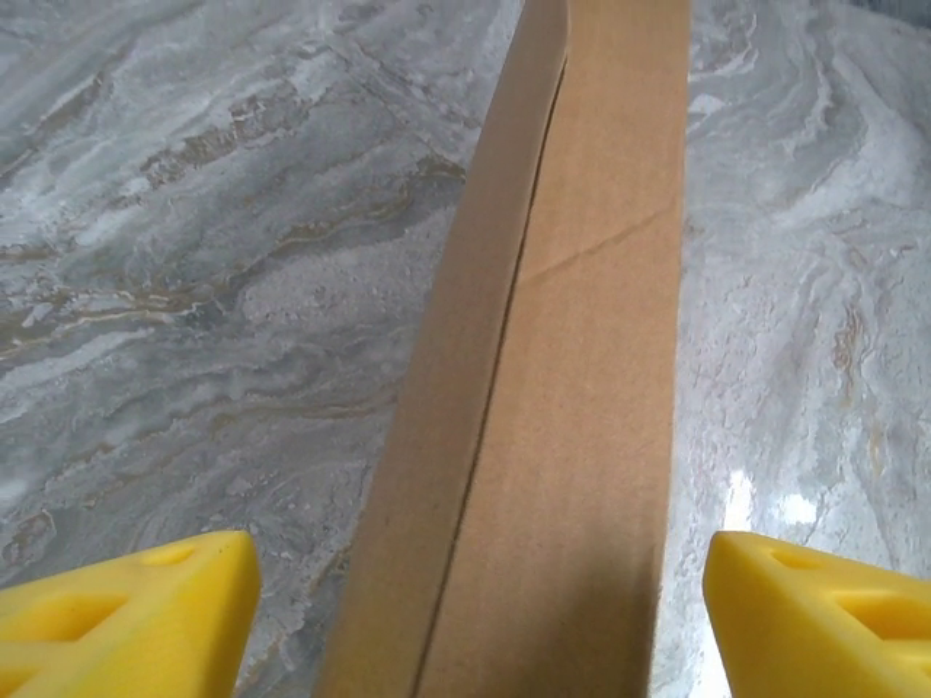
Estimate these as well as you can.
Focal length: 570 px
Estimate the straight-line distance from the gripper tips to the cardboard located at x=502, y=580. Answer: The gap between the jaw tips and the cardboard located at x=502, y=580 is about 4 millimeters.
